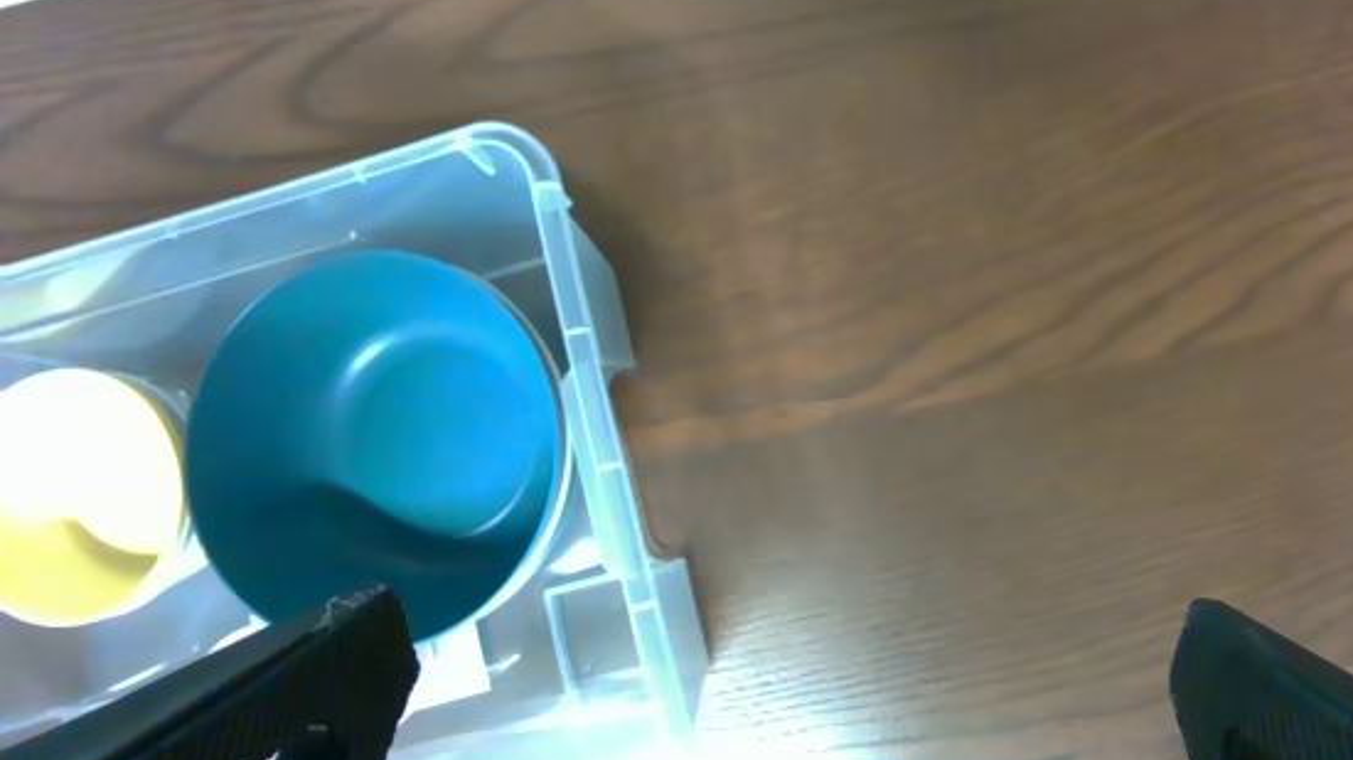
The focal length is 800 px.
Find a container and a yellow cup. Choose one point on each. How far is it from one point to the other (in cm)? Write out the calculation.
Container: at (559, 687), depth ≈ 41.3 cm
Yellow cup: at (94, 530), depth ≈ 40.0 cm
Gap across the image ≈ 24.8 cm
Depth gap = 41.3 - 40.0 = 1.3 cm
Straight-line distance = √(gap across the image² + depth gap²) = √(24.8² + 1.3²) = 24.8 cm
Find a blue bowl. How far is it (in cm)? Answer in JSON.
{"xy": [380, 446], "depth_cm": 39.6}
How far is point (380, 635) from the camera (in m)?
0.093
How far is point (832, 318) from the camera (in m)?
0.417
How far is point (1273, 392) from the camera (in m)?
0.393
